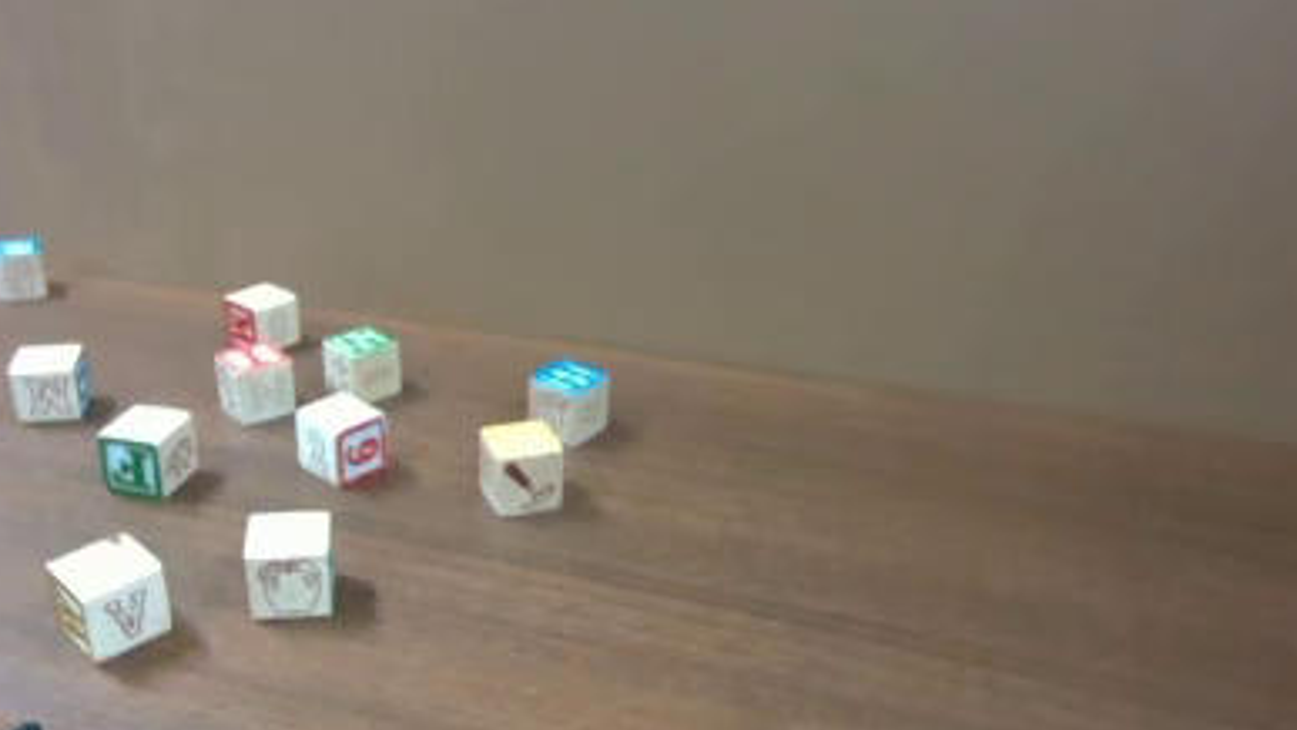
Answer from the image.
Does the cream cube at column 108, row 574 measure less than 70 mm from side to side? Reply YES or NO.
YES

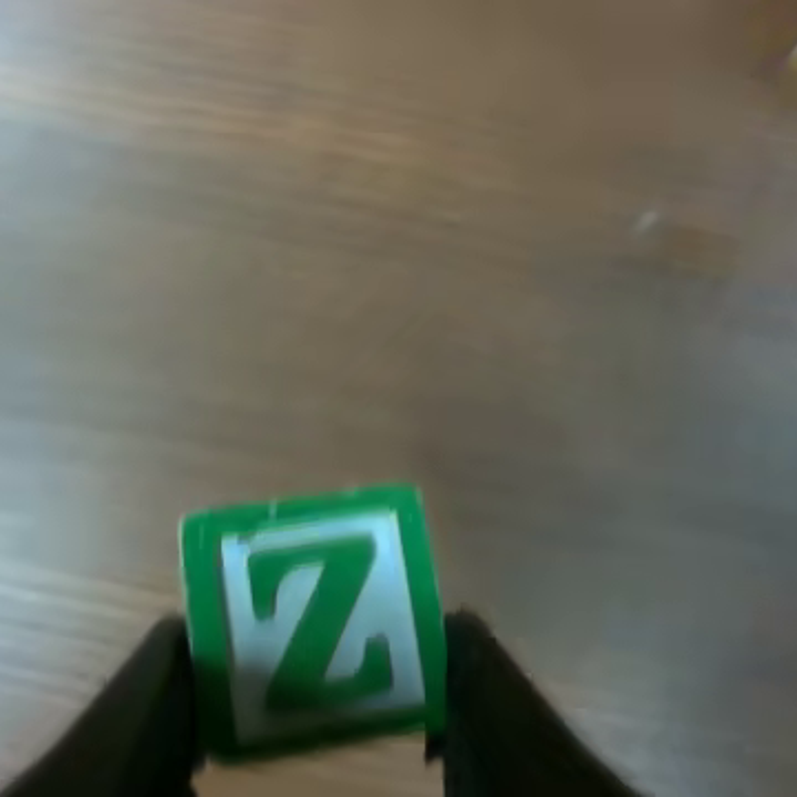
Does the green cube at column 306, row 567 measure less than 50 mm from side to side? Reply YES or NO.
YES

